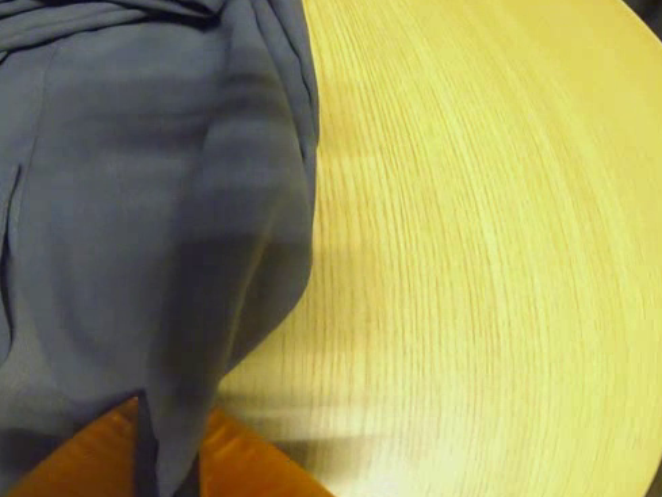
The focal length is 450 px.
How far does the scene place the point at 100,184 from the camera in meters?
0.171

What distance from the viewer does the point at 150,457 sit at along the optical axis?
3.87 inches

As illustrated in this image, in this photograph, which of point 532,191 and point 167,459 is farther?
point 532,191

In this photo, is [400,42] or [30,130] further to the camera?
[400,42]

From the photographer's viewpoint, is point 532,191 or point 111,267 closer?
point 111,267

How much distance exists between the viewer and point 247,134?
0.593 ft

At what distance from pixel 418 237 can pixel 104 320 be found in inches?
5.48

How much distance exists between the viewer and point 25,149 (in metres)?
0.170

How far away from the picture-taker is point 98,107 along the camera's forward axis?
0.614 ft

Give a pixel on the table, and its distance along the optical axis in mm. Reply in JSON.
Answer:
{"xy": [512, 239], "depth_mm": 204}

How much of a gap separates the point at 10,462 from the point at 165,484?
8.8 cm

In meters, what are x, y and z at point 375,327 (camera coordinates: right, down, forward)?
(0.020, 0.036, 0.176)

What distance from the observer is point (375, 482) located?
151mm

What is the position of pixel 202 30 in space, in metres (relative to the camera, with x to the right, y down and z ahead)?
(-0.066, -0.148, 0.221)

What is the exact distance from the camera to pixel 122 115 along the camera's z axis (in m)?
0.187

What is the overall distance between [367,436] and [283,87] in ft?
0.604

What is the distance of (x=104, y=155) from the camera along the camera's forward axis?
0.581 feet

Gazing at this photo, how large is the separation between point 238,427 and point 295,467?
28 millimetres
